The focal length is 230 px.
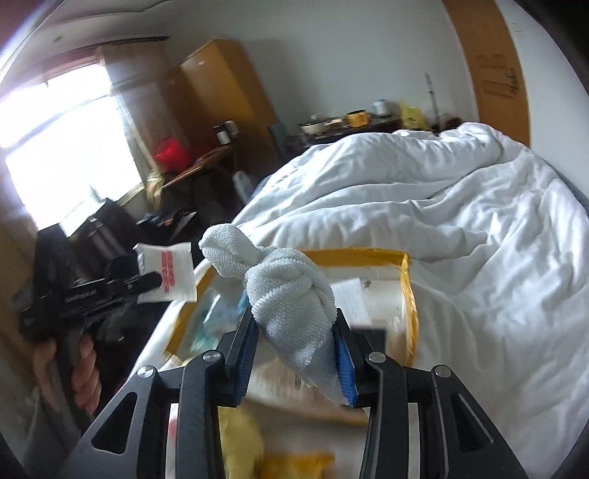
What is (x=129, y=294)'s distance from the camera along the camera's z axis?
186mm

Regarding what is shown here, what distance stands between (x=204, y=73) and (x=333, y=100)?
136.2 centimetres

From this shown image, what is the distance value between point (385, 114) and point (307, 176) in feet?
6.086

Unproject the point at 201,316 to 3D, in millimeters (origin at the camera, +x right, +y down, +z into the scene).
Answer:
(-135, 93, 313)

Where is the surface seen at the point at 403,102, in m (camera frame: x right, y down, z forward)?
(0.982, -1.328, 1.484)

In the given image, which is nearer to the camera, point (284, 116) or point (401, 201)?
point (401, 201)

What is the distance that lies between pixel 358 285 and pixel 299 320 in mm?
156

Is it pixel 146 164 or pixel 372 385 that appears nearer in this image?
pixel 372 385

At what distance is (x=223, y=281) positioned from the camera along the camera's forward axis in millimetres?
363

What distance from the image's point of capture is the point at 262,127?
196.7 centimetres

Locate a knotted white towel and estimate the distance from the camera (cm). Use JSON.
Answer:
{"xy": [284, 280], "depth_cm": 10.0}

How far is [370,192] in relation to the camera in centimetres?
51.6

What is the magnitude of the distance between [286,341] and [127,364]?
128.2cm

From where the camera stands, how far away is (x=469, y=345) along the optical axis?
211 mm

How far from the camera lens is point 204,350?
0.253m

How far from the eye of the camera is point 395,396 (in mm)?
53

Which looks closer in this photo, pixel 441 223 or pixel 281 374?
pixel 281 374

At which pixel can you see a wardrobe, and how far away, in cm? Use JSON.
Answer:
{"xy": [221, 92], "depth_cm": 169.7}

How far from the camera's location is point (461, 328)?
22.3cm
